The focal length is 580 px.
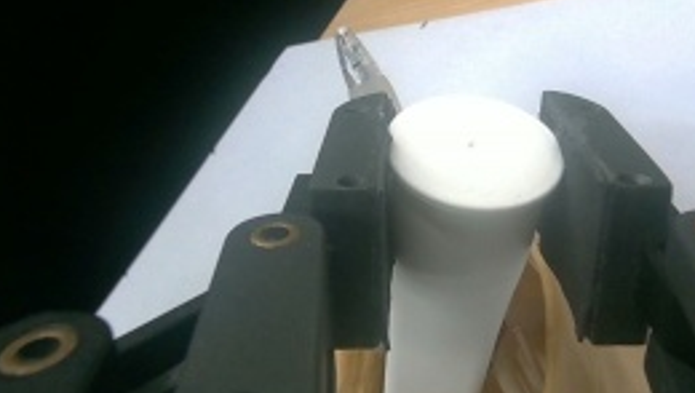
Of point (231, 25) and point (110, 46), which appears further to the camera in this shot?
point (231, 25)

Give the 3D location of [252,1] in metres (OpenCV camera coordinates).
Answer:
(-0.188, -0.393, 1.171)

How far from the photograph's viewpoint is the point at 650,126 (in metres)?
0.219

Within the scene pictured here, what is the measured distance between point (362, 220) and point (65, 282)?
114.0 cm

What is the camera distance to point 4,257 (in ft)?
3.414

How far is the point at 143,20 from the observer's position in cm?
108.0

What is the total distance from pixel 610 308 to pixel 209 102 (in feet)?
3.744

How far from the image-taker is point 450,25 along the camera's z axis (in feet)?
1.237

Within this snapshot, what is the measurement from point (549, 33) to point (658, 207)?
255mm

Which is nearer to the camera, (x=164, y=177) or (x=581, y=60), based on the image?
(x=581, y=60)

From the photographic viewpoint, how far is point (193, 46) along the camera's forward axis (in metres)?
1.130

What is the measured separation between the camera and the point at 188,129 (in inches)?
45.27

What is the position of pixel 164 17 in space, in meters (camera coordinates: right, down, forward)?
(-0.333, -0.332, 1.096)

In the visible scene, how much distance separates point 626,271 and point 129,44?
44.25 inches

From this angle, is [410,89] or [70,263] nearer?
[410,89]

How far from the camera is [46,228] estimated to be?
106.7 cm

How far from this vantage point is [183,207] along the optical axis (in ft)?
1.655

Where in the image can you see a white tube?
(461,228)
